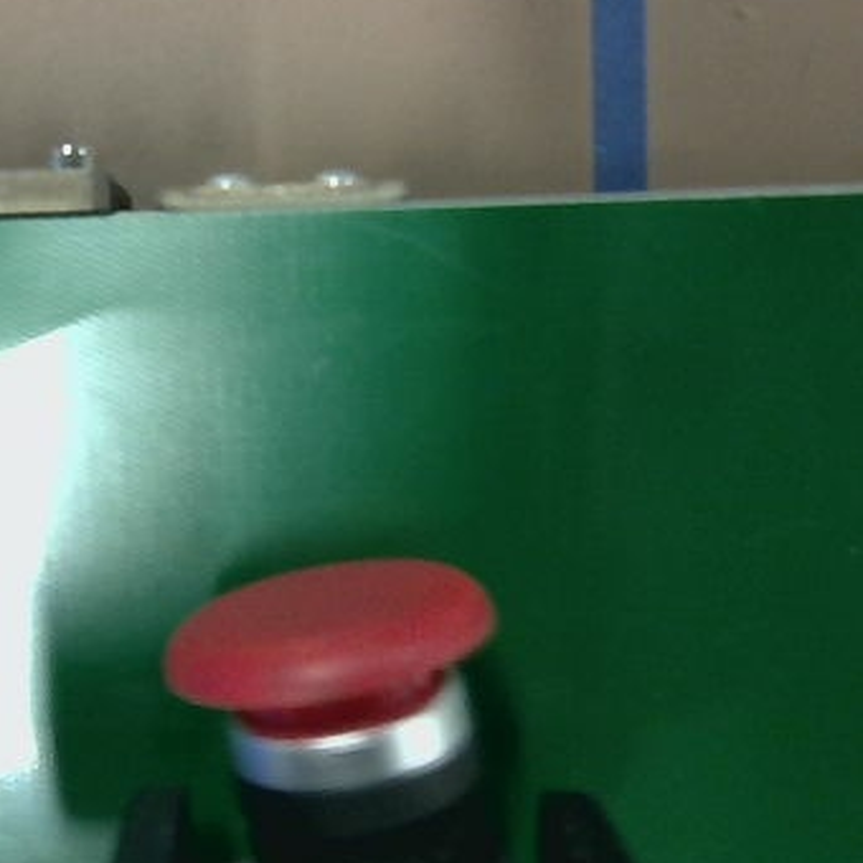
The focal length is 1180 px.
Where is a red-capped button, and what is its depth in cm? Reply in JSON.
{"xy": [323, 638], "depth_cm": 13.3}
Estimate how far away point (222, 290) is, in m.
0.157
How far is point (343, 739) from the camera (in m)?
0.133
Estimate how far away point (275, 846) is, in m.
0.139
